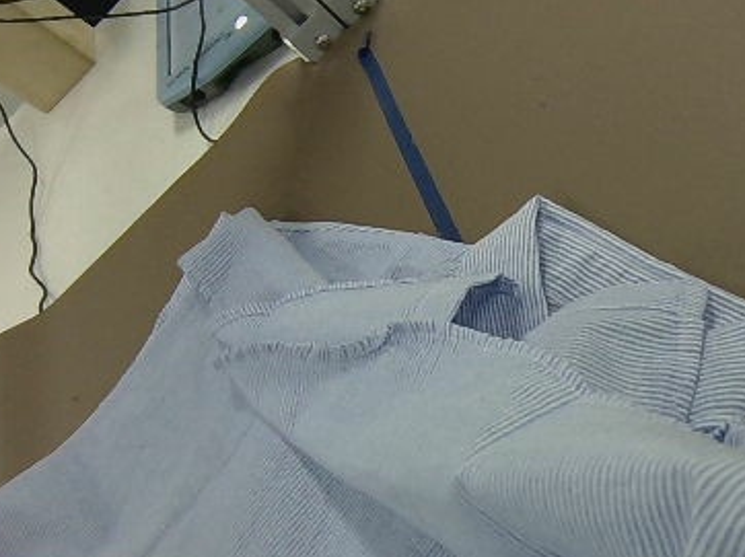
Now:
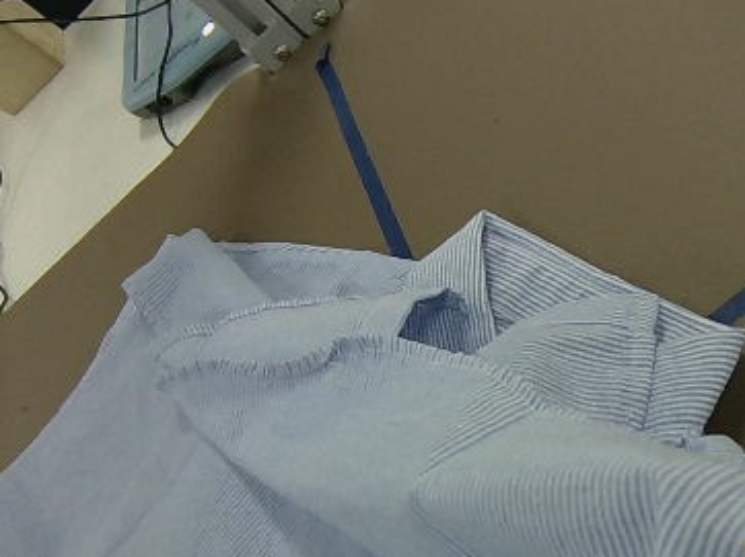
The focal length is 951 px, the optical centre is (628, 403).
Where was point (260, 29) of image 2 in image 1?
[301, 19]
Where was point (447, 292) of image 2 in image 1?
[501, 278]
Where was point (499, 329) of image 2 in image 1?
[549, 313]
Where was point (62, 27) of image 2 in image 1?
[92, 24]
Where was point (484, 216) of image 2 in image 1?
[538, 201]
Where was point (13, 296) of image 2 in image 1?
[53, 293]
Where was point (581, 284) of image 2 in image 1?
[635, 271]
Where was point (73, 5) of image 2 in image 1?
[102, 2]
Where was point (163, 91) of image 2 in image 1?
[197, 85]
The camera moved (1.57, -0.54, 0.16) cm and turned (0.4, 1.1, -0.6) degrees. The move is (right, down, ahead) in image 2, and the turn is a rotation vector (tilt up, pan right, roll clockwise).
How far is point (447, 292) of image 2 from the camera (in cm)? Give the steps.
Match in image 1: (501, 278)
Lens distortion: small
With the camera's turn undone = (501, 278) rotated by (-0.4, -1.1, 0.6) degrees = (484, 283)
Parallax in x = 484 − 447 = 37 px
Pixels from centre = 484 − 628 = -144 px
Depth = (focal length × move right − pixels from centre × move ahead) / parallax = (951 × 1.57 − (-144) × 0.16) / 37 = (1493.07 − (-23.04)) / 37 = 1516.11 / 37 = 41.0 cm
